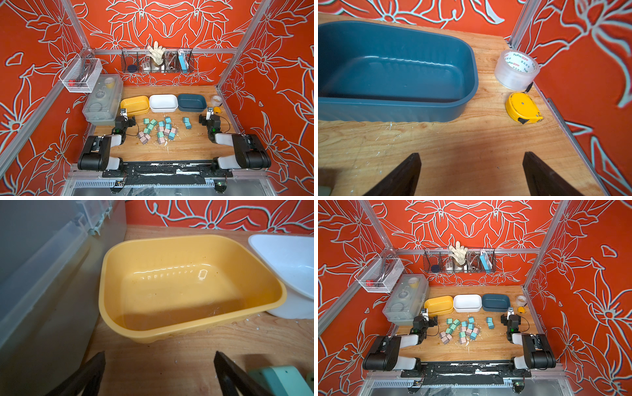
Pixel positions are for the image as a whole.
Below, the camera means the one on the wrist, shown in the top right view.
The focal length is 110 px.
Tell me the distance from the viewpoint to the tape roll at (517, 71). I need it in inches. Somewhere near 9.3 inches.
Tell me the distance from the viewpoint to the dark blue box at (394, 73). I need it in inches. Somewhere near 8.6 inches.
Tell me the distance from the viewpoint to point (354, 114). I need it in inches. Somewhere near 5.2 inches.
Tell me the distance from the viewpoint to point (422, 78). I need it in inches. Somewhere near 8.9 inches.
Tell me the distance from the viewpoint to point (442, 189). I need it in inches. Somewhere near 5.2 inches.
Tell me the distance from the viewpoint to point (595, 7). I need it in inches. Somewhere near 9.1 inches.
